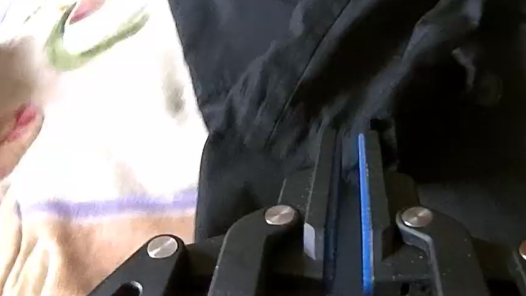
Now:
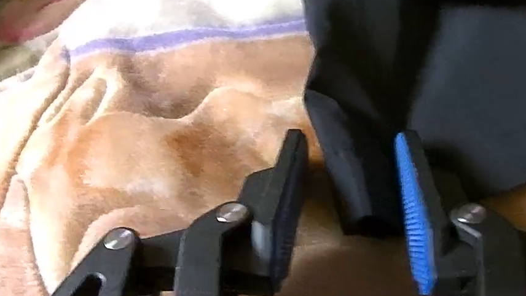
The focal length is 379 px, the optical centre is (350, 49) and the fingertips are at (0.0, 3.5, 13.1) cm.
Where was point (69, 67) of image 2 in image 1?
[21, 226]
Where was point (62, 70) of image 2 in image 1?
[16, 230]
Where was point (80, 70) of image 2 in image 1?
[29, 233]
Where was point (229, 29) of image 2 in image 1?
[148, 199]
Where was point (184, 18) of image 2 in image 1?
[111, 182]
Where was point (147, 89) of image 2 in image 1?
[81, 265]
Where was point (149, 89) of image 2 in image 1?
[83, 265]
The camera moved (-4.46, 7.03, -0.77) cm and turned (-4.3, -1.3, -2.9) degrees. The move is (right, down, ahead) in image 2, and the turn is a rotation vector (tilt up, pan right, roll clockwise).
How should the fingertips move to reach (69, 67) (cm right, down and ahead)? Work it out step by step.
Same point in image 1: (21, 226)
Lens distortion: too large to triangulate
Depth by eye ~ 15.0 cm
Right of the camera ~ -14.0 cm
Down from the camera ~ 0.9 cm
Offset = (right, down, depth) - fingertips = (-14.0, 0.9, 15.0) - (0.0, 3.5, 13.1) = (-14.0, -2.6, 1.9) cm
Would closing now pinch that exact spot? no
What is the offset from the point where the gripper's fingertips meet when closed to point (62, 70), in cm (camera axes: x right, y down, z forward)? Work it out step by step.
Same point in image 1: (16, 230)
Lens distortion: too large to triangulate
Depth by eye ~ 14.7 cm
Right of the camera ~ -14.2 cm
Down from the camera ~ 1.0 cm
Offset = (right, down, depth) - fingertips = (-14.2, 1.0, 14.7) - (0.0, 3.5, 13.1) = (-14.2, -2.5, 1.6) cm
Would closing now pinch that exact spot? no
